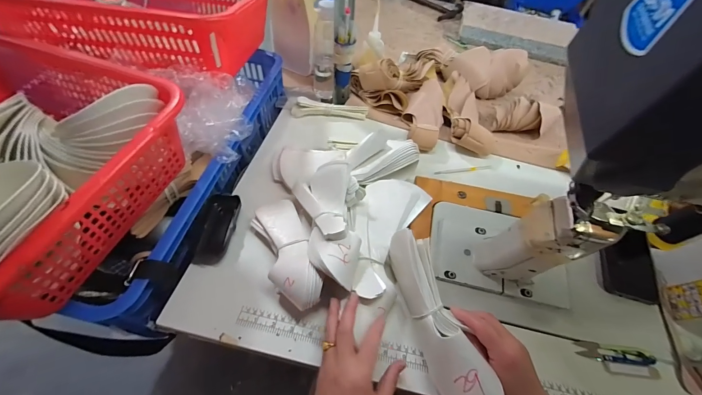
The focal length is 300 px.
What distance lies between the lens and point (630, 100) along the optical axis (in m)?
0.173

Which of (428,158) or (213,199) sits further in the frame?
(428,158)

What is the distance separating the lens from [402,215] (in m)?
0.488

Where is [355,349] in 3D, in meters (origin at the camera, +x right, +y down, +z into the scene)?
(0.006, 0.177, 0.348)

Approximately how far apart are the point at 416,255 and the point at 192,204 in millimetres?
339

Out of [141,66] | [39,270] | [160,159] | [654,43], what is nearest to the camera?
[654,43]

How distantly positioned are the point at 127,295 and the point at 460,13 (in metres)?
1.211

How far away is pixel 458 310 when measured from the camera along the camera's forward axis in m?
0.388

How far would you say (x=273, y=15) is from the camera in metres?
0.693

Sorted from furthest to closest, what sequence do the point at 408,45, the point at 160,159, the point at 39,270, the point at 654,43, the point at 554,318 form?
the point at 408,45, the point at 554,318, the point at 160,159, the point at 39,270, the point at 654,43

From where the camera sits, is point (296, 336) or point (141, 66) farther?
point (141, 66)

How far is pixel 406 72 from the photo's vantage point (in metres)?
0.716

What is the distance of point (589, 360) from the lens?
40.6cm

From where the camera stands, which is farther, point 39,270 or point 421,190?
point 421,190

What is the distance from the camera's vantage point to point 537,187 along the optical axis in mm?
549

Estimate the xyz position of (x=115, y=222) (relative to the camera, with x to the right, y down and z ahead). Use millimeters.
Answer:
(-278, 30, 356)

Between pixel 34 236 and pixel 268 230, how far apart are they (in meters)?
0.248

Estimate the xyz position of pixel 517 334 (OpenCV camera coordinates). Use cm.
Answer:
(24.5, 20.0, 43.8)

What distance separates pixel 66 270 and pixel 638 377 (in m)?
0.708

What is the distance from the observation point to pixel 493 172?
0.607 m

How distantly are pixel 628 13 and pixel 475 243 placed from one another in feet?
1.126

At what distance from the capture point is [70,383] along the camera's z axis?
92.1 cm

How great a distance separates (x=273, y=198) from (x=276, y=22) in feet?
1.515
